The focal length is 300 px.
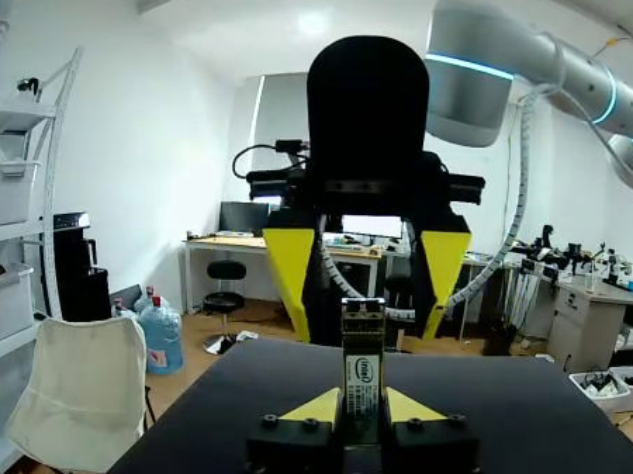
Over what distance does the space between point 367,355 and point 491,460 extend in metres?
0.319

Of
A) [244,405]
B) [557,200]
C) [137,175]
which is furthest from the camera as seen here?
[557,200]

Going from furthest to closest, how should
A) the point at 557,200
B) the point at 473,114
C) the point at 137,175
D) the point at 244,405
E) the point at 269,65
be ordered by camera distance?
the point at 269,65 > the point at 557,200 > the point at 137,175 > the point at 244,405 > the point at 473,114

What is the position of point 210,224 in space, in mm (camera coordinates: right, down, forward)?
(-1165, -163, 3108)

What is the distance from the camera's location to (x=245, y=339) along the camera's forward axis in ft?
1.912

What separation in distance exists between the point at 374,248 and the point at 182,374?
1822 millimetres

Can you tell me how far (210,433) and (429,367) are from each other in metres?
0.398

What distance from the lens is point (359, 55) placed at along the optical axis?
0.139m

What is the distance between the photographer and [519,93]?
2230mm

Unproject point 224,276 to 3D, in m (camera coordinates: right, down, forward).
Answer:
(-0.725, 0.288, 2.226)

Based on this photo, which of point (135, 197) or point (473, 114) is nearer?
point (473, 114)

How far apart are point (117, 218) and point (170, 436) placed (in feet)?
6.994

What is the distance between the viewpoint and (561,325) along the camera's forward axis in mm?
1370

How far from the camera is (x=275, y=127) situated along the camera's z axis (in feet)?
10.285

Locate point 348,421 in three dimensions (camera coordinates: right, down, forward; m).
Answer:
(0.009, 0.063, 0.087)

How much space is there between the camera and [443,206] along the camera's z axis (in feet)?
0.513

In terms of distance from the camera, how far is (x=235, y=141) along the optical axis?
3.234 metres

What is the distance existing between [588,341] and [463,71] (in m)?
1.900

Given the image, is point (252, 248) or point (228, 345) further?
point (252, 248)

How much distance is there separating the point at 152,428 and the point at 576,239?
348.4 centimetres

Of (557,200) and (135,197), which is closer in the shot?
(135,197)

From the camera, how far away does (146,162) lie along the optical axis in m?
2.127

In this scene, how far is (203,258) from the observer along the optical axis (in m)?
2.908
